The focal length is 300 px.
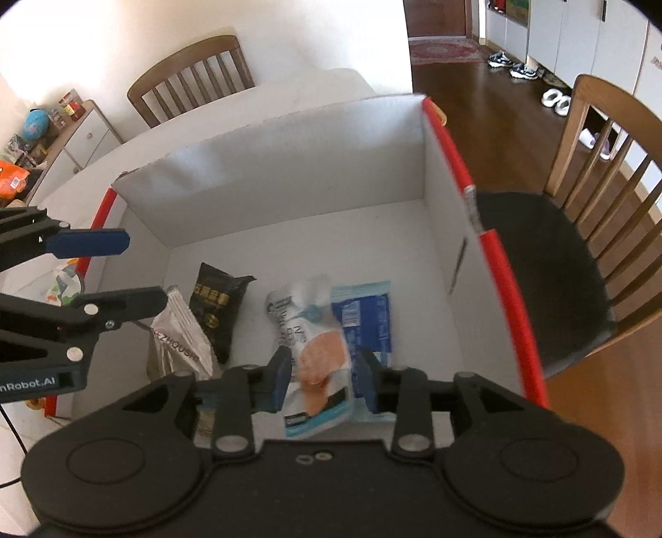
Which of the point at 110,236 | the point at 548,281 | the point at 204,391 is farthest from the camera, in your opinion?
the point at 548,281

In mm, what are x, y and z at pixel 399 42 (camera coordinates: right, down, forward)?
(288, -919, 891)

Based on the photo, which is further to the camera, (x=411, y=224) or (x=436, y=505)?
(x=411, y=224)

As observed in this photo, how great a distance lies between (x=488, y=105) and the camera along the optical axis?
57.39 inches

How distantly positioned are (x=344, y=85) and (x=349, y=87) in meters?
0.015

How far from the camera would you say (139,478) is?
39mm

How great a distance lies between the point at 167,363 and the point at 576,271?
0.705 meters

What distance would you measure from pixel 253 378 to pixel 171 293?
150mm

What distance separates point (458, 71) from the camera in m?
1.696

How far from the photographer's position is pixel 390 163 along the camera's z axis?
0.230 meters

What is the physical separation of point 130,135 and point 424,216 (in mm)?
1399

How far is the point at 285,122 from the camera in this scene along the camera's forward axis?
197mm

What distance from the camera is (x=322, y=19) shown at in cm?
79.6

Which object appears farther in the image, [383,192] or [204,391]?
[383,192]

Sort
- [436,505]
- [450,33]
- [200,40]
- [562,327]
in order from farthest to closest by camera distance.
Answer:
[450,33] > [200,40] > [562,327] > [436,505]

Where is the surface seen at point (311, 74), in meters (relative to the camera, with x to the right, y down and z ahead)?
(-0.023, -0.359, 0.446)

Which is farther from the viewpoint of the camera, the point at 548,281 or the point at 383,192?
the point at 548,281

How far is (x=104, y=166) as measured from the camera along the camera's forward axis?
19.63 inches

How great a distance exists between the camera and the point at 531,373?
9.2 centimetres

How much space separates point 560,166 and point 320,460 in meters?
0.781

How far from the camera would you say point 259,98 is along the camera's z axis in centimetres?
44.0

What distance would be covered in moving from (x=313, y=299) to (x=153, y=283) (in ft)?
0.578

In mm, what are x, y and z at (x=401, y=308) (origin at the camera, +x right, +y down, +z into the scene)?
(58, 20, 224)
